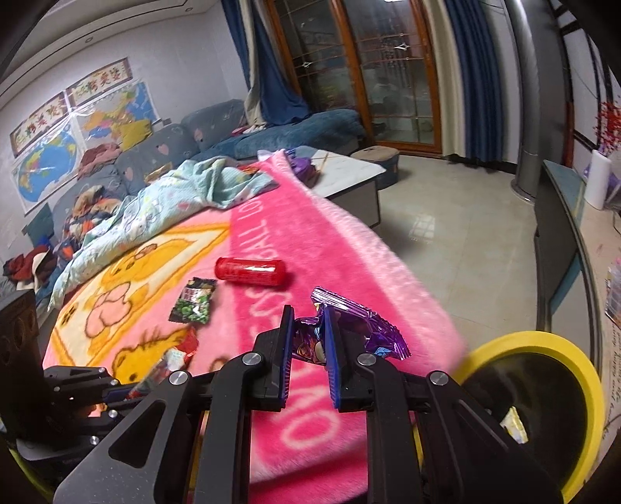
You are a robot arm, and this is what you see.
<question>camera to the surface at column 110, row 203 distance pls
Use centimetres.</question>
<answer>150.7 centimetres.</answer>
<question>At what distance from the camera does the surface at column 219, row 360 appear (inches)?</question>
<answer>8.4 inches.</answer>
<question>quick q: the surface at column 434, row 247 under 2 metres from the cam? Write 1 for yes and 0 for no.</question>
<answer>1</answer>
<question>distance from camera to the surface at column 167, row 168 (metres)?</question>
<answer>0.838 metres.</answer>
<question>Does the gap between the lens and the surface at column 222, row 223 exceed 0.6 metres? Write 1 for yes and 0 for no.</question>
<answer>0</answer>
